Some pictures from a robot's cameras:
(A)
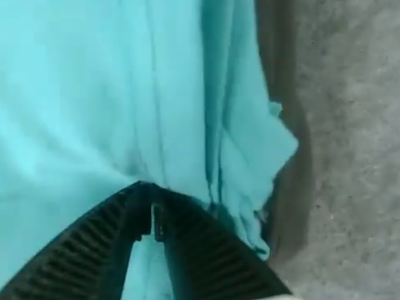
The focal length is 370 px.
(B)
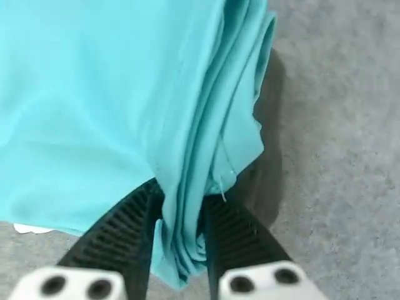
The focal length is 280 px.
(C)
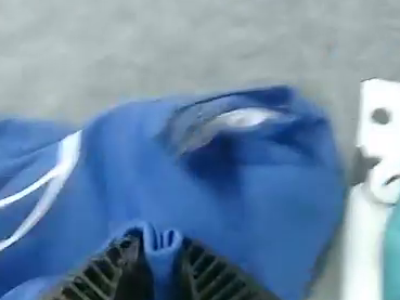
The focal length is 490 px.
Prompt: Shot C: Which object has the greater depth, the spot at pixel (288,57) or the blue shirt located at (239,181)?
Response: Probably the spot at pixel (288,57).

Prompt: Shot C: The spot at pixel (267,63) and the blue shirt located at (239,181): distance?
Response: Around 86 millimeters.

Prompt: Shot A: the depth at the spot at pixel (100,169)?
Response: Its depth is about 145 millimeters.

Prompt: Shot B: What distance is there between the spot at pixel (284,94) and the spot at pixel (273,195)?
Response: Looks like 81 millimeters.

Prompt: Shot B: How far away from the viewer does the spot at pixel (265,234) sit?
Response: It's about 96 millimeters away.

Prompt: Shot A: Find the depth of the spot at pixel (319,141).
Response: The camera is 157 millimeters from the spot at pixel (319,141).

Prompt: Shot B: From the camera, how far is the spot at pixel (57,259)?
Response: Depth: 228 millimeters.

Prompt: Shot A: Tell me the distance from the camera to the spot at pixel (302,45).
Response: The camera is 143 millimeters from the spot at pixel (302,45).

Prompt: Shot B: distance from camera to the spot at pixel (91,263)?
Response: The camera is 82 millimeters from the spot at pixel (91,263).

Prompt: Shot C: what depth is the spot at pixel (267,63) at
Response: 281 millimeters from the camera.

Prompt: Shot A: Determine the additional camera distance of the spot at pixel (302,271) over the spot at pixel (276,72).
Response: 34 millimeters, approximately.

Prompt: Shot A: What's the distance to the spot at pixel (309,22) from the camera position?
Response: 140 millimeters or so.

